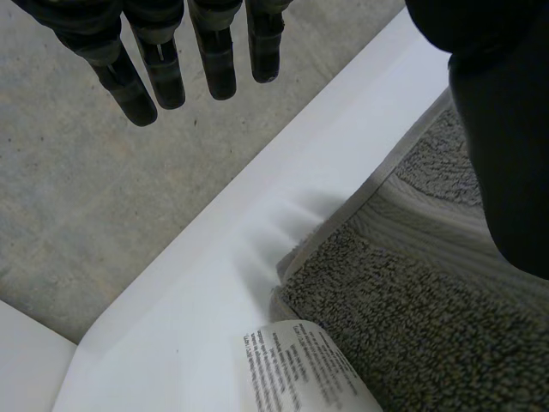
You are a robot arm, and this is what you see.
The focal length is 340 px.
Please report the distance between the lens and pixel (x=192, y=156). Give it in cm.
about 50.0 centimetres

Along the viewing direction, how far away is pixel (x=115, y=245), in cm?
about 49.2 centimetres

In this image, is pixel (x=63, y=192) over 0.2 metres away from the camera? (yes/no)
yes

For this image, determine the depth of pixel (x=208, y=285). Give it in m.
about 0.291 metres

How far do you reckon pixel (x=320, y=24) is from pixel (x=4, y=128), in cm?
about 46.1 centimetres

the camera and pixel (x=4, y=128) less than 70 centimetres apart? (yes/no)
yes

